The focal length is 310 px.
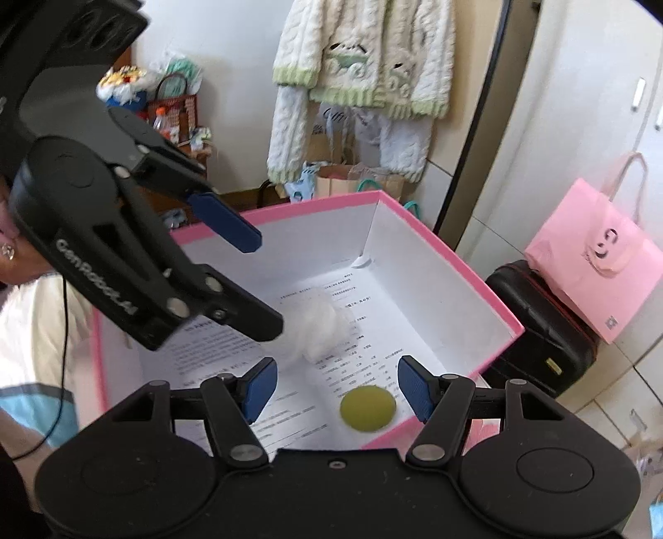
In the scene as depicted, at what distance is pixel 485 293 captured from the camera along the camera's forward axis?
0.239 m

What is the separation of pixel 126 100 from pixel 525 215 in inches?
53.28

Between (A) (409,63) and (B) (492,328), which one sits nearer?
(B) (492,328)

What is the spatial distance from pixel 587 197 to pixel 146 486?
2.698ft

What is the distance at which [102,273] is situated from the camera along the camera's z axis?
0.233 ft

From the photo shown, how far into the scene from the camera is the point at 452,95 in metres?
0.852

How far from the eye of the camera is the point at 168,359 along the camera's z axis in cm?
25.8

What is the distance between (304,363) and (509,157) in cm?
79.8

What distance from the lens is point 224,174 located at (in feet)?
4.595

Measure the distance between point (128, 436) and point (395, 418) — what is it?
0.237 meters

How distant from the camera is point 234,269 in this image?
11.20 inches

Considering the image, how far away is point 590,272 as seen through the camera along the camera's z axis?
51.7 cm

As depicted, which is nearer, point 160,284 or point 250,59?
point 160,284

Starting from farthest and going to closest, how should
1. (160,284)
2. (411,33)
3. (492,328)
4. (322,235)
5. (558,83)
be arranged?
(411,33) → (558,83) → (322,235) → (492,328) → (160,284)

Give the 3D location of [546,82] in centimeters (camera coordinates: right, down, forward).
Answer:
(54.0, -54.1, 50.8)

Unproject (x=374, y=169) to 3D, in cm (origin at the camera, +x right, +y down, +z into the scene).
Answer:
(13.9, -45.0, 104.8)

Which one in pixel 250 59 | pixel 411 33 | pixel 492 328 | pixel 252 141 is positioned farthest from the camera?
pixel 252 141

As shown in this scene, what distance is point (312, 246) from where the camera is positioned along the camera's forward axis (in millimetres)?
322

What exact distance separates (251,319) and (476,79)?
3.496ft

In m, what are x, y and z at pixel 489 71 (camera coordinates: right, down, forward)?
(0.320, -0.461, 0.458)

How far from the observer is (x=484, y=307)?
24.1 cm

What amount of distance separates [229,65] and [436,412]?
4.823ft

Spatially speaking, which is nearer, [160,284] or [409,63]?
[160,284]
